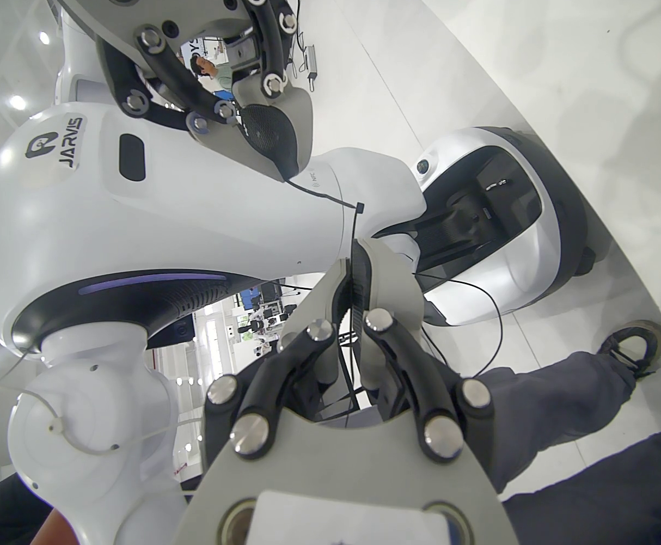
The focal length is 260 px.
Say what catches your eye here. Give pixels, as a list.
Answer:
- black zip tie (352, 230)

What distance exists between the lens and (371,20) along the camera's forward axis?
1454 millimetres

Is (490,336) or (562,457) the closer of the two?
(562,457)

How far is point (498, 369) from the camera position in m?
0.533

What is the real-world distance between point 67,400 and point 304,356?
256mm

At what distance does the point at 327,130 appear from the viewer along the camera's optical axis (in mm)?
2217

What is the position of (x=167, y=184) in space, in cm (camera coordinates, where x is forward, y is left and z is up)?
(27.4, 17.5, 9.5)

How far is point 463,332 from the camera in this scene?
1.253 m

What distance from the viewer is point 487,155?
719mm

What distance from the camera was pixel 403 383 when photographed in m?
0.075

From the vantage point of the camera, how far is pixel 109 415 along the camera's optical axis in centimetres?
21.3

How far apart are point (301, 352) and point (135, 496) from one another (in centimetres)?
25.6

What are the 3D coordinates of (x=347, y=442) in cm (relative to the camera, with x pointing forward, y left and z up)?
(6.1, -0.4, -3.9)

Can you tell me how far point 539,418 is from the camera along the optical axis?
0.468 m

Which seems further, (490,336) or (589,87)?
(490,336)

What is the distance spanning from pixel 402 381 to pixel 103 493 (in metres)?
0.275

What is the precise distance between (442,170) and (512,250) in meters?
0.337

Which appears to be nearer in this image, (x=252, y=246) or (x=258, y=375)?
(x=258, y=375)
